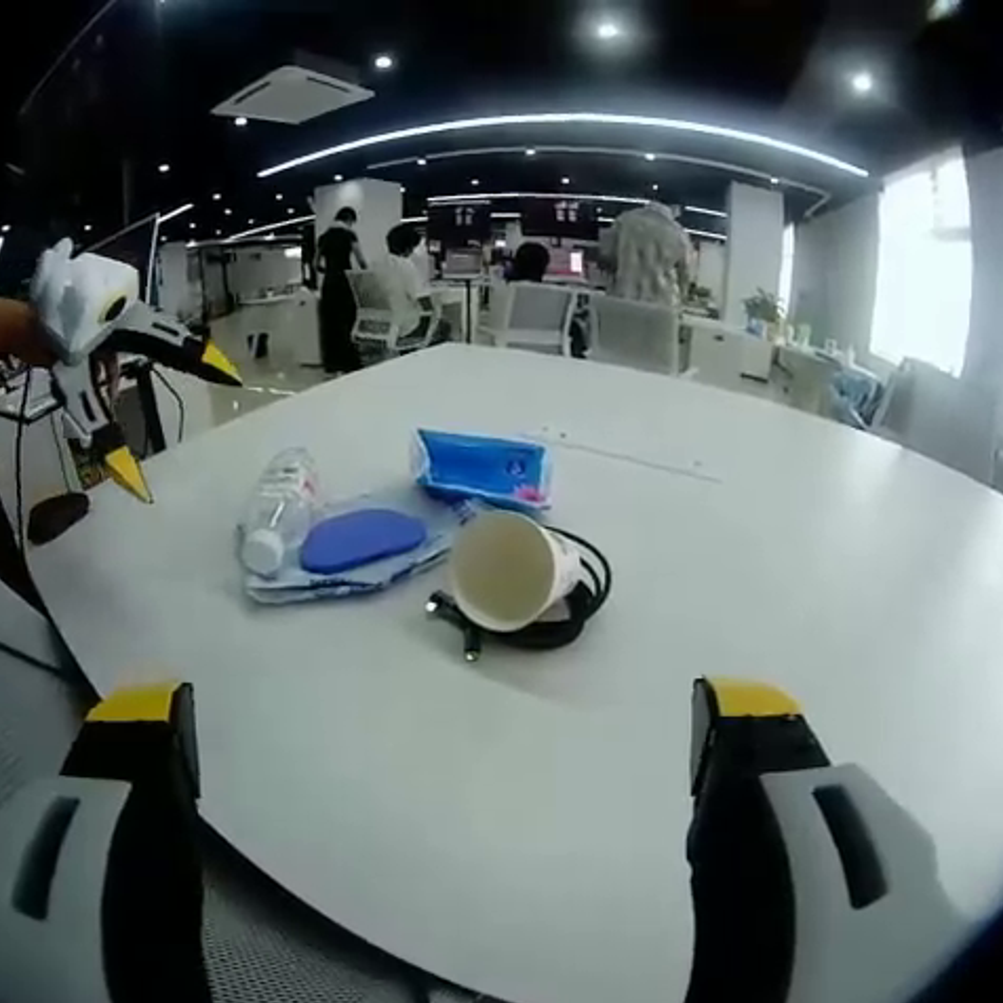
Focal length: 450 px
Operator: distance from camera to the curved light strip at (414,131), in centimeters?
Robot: 342.2 cm
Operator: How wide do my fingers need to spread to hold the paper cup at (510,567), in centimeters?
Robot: 7.2 cm
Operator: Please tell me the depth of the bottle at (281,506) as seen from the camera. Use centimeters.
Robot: 35.0 cm
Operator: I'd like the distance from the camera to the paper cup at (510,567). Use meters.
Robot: 0.259 m
